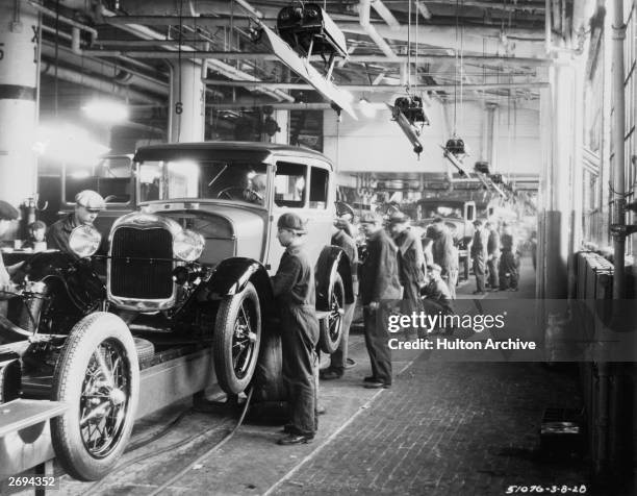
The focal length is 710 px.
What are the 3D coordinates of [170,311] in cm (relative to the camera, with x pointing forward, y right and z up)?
(547, -114, -48)

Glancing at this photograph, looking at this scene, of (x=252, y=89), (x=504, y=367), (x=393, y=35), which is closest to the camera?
(x=504, y=367)

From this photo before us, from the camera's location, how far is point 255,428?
19.5 feet

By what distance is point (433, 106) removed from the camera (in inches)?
911

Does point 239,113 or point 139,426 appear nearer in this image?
point 139,426

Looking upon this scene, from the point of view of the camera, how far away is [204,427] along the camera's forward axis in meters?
5.97

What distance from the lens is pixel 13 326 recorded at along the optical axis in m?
4.52

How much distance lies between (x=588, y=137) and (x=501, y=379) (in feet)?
21.4

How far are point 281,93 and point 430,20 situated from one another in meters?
6.17

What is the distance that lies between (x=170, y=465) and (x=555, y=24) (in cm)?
789

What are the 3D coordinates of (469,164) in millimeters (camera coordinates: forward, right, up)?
(24203, 5153, 2851)

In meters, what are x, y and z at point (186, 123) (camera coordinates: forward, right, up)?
(14.85, -2.75, 2.60)

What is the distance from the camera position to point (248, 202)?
6578 mm

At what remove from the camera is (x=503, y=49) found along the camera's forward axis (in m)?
14.0

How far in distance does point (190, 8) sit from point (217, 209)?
282 inches

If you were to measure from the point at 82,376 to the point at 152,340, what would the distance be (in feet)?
6.39

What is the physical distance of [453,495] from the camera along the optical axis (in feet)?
14.6

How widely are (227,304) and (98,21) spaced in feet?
28.3

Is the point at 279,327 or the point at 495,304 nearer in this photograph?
the point at 279,327

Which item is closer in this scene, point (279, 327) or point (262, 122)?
point (279, 327)

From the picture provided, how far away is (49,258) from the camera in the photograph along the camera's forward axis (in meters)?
5.59

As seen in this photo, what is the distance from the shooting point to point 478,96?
2152 centimetres

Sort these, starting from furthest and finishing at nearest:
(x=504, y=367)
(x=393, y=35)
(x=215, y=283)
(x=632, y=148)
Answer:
(x=393, y=35) > (x=504, y=367) > (x=632, y=148) > (x=215, y=283)
